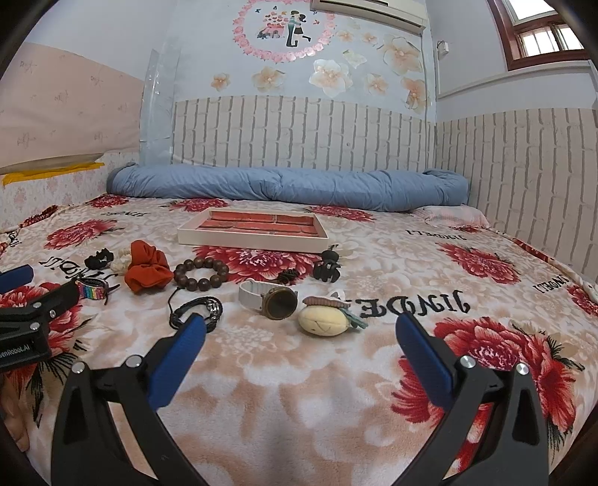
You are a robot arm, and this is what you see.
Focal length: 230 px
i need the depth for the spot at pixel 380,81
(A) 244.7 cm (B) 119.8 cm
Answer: B
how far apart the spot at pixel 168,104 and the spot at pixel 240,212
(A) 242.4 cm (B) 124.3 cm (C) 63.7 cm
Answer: B
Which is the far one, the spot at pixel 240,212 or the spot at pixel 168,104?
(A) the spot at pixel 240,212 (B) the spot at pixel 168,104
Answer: B
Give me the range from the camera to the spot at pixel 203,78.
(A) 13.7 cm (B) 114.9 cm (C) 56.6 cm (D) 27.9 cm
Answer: B
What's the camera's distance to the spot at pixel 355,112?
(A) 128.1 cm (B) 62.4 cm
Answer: A
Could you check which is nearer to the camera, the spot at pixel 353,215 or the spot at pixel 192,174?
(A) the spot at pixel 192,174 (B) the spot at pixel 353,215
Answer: B
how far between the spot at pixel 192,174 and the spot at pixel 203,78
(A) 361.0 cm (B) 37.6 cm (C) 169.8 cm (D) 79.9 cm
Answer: D
